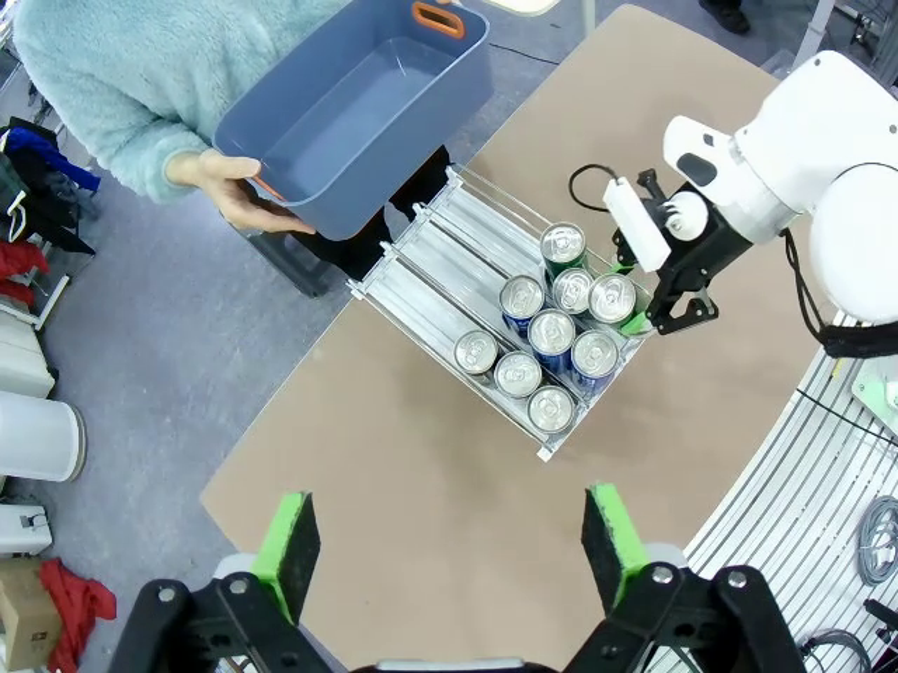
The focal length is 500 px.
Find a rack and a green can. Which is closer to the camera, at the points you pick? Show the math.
Rack: at (438, 281), depth ≈ 72.7 cm
Green can: at (563, 244), depth ≈ 54.8 cm
Compare the depths: 54.8 < 72.7
Closer: green can
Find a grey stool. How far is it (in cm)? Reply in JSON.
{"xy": [270, 244], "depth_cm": 148.1}
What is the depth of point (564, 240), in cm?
54.8
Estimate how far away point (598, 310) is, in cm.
50.1
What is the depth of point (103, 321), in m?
2.060
